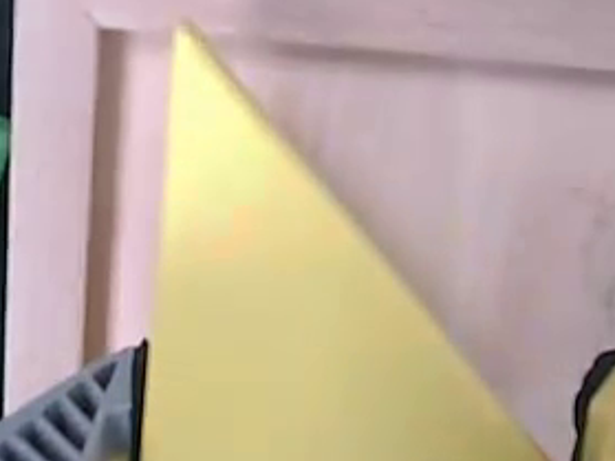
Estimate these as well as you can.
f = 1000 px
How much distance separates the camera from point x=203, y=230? Depth: 3.9in.
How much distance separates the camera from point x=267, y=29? Depth: 4.9in.
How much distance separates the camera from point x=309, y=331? Depth: 4.0in.
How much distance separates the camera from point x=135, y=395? Depth: 4.3in.
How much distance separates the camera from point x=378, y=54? Depth: 5.1in.
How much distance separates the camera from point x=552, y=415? Depth: 5.8in.
